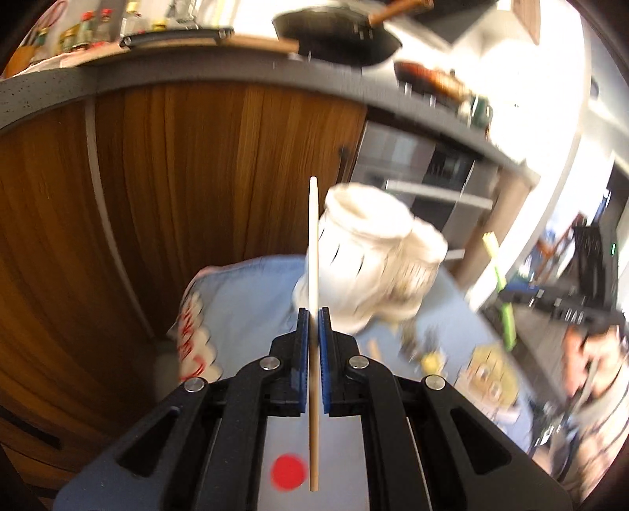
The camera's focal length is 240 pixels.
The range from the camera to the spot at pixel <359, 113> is 363 millimeters.
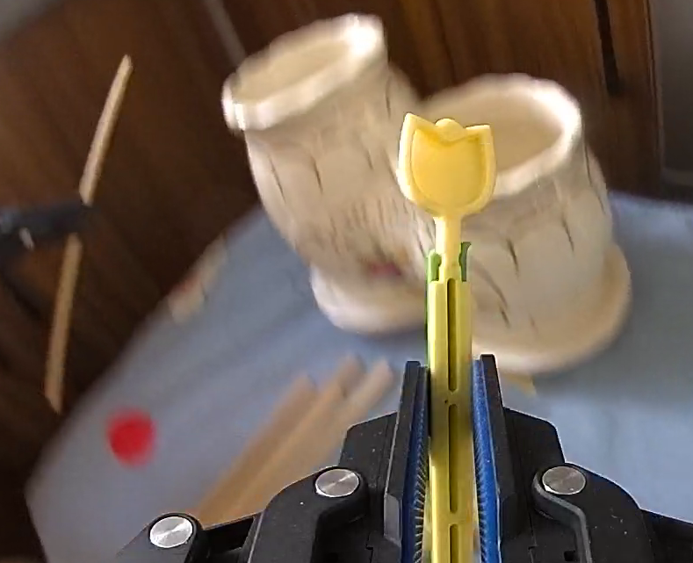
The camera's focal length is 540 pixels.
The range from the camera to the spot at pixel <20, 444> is 477 millimeters.
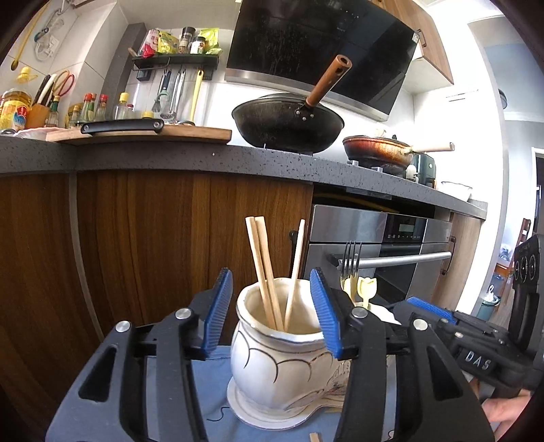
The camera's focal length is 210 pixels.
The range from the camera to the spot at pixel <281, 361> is 116 millimeters.
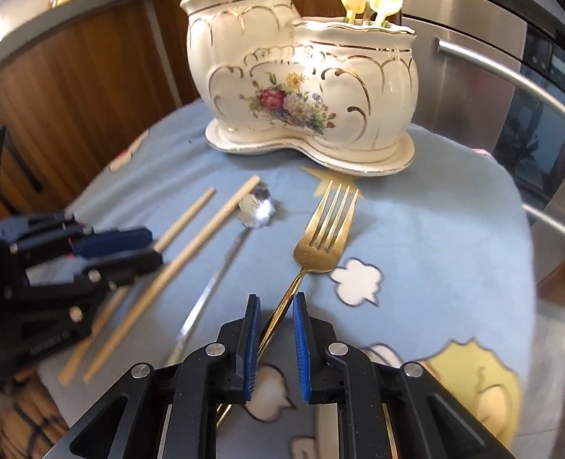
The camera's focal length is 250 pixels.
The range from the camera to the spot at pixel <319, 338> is 88 millimeters.
